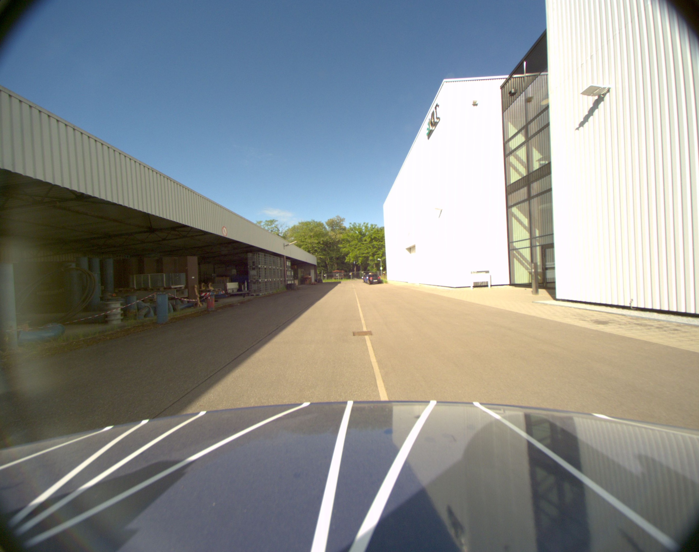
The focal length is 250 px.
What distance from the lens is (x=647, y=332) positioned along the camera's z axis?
16.9ft

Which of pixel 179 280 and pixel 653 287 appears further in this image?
pixel 179 280

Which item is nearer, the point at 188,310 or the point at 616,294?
the point at 616,294

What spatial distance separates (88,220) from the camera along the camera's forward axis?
12981mm

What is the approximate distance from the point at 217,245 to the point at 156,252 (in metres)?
5.83

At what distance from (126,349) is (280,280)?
1948 centimetres

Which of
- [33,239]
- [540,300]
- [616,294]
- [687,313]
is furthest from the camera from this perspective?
[33,239]

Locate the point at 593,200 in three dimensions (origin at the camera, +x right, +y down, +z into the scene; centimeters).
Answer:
(700, -225, 709)

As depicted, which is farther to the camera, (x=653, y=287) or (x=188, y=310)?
(x=188, y=310)

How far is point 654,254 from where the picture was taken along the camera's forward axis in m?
5.75

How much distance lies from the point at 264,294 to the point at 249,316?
33.0 feet

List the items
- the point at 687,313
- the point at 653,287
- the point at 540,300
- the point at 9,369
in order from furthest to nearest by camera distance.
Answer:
the point at 540,300 > the point at 653,287 > the point at 687,313 > the point at 9,369

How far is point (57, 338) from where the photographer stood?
245 inches

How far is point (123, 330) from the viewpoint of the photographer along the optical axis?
25.4ft

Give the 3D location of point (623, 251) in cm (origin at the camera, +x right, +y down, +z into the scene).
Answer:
(709, -72, 638)

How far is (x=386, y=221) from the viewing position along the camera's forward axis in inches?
1823

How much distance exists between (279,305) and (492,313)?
10.5 metres

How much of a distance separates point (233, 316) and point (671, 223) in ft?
43.7

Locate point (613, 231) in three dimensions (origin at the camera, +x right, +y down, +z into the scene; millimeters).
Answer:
(7065, -1256, 6593)

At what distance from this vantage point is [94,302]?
9393 millimetres

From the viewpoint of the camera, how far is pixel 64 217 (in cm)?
1206

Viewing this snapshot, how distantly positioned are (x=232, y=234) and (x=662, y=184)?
17.2 metres

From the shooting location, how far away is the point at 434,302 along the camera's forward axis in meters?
12.2
